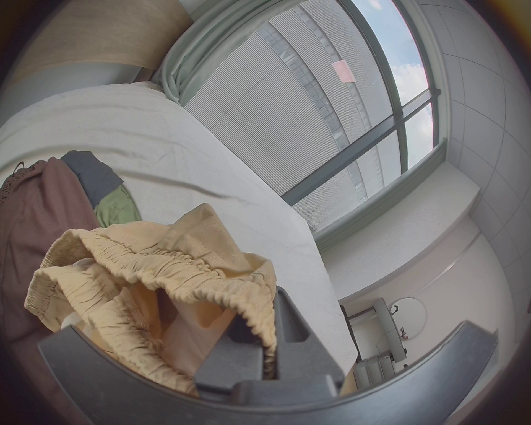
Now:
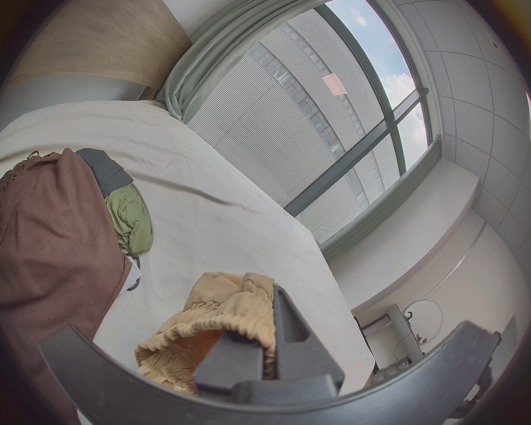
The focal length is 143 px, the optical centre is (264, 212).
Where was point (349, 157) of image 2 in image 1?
[353, 149]
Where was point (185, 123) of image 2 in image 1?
[183, 105]
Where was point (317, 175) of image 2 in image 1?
[317, 165]
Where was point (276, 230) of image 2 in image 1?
[272, 222]
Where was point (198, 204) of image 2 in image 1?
[193, 199]
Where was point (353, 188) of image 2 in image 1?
[352, 178]
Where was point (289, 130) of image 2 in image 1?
[292, 117]
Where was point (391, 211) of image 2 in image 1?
[388, 207]
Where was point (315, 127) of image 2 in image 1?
[319, 112]
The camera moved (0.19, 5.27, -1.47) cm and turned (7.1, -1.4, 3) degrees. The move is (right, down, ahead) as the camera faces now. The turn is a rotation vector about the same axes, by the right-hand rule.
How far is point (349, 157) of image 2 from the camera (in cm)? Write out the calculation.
Match in image 1: (353, 149)
Lens distortion: too large to triangulate
Estimated depth ≈ 129.1 cm
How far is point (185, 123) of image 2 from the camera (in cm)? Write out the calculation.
Match in image 1: (183, 105)
Lens distortion: too large to triangulate
Estimated depth ≈ 89.2 cm
